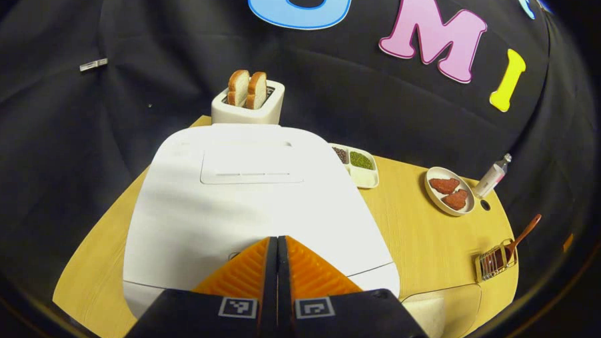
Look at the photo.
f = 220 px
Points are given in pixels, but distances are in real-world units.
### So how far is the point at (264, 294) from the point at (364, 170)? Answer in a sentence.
That's roughly 0.50 m.

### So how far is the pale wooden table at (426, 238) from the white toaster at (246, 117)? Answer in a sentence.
That's roughly 0.50 m.

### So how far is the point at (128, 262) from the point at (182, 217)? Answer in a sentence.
That's roughly 0.07 m.

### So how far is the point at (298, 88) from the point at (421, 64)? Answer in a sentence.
That's roughly 0.40 m.

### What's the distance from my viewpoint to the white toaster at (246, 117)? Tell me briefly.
Estimated at 0.38 m.

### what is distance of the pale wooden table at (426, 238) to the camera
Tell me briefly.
Looks like 0.41 m.

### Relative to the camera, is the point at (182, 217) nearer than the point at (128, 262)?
no

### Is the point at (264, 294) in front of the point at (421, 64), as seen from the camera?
yes

